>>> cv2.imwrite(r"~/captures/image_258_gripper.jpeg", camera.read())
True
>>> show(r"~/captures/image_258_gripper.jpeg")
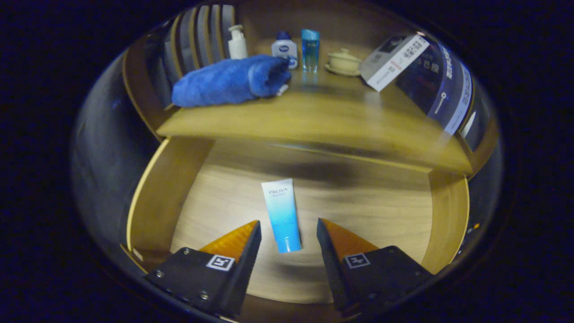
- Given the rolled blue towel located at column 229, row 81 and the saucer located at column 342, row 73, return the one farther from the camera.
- the saucer
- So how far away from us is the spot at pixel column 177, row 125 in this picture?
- 15.5 centimetres
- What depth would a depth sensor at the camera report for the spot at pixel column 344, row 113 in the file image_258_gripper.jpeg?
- 15.5 centimetres
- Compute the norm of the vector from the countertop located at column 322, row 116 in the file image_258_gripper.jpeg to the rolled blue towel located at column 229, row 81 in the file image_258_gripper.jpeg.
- 11.8 centimetres
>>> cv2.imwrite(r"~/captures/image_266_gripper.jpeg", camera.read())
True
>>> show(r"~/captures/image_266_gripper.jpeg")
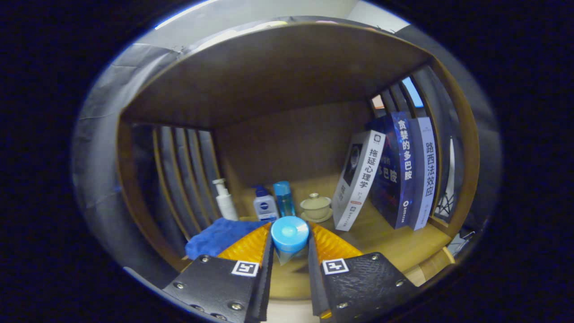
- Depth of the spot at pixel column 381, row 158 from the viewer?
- 28.6 centimetres
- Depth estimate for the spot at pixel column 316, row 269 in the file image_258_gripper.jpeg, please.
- 16.1 centimetres
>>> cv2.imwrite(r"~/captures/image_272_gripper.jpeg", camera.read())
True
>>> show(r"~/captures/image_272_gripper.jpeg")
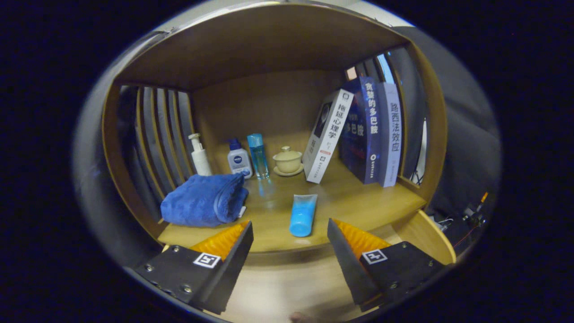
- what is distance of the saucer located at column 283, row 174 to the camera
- 39.7 centimetres
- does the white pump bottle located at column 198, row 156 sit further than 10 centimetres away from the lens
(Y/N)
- Y
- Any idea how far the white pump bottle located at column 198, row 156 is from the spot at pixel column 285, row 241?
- 33.1 centimetres
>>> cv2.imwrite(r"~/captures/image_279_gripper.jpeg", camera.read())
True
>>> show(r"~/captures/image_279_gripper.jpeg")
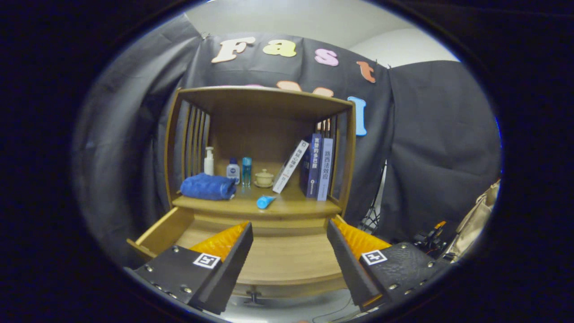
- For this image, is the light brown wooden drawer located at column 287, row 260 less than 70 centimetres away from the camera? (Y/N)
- Y
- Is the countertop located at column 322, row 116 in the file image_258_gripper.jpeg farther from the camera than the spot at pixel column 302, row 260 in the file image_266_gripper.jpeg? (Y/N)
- N
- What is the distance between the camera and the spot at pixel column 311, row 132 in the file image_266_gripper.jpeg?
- 42.5 centimetres
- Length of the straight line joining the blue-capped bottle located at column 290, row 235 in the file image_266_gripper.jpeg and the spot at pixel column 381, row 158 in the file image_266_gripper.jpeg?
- 28.4 centimetres
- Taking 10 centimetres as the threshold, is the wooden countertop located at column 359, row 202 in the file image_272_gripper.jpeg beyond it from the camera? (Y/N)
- Y
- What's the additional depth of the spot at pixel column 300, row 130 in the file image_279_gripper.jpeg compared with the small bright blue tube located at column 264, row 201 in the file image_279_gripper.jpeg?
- 32.1 centimetres
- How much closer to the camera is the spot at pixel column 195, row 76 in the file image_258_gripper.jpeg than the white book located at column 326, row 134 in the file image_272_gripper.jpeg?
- 16.8 centimetres
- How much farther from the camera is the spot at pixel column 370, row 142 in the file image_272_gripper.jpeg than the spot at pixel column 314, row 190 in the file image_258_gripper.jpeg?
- 3.5 centimetres
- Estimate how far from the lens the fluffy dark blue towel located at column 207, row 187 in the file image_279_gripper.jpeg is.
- 40.0 centimetres
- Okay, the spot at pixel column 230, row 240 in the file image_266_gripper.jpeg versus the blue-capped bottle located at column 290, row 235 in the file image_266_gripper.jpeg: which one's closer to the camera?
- the blue-capped bottle located at column 290, row 235 in the file image_266_gripper.jpeg
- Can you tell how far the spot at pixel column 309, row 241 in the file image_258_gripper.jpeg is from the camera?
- 18.7 centimetres
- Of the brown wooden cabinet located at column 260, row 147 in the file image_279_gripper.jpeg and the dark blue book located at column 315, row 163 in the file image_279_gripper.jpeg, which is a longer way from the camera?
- the brown wooden cabinet
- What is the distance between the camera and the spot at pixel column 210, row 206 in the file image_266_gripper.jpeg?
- 35.1 centimetres
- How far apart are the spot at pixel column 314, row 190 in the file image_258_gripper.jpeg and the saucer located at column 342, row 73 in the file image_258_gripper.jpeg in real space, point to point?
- 28.9 centimetres
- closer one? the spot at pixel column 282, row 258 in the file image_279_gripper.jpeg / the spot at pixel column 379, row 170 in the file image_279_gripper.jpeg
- the spot at pixel column 282, row 258 in the file image_279_gripper.jpeg
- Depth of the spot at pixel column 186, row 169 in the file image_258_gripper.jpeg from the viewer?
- 21.7 centimetres
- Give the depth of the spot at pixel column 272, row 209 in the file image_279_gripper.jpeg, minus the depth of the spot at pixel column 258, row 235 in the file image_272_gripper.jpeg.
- 21.0 centimetres
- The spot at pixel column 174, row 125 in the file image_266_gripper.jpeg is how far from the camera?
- 26.5 centimetres
